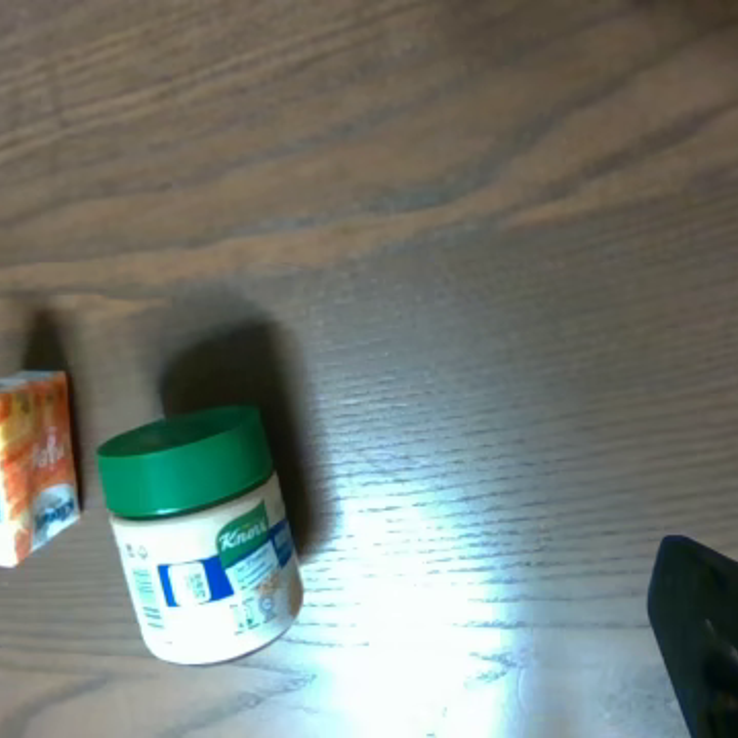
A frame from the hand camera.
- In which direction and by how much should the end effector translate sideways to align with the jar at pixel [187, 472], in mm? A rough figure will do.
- 39 mm left.
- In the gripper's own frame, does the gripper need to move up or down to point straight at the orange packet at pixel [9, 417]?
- Down.
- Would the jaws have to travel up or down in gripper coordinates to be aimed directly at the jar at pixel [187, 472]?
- Down.
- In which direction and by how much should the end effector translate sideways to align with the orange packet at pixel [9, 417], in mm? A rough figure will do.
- 120 mm left.
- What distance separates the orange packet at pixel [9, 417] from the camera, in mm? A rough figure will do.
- Approx. 275 mm.
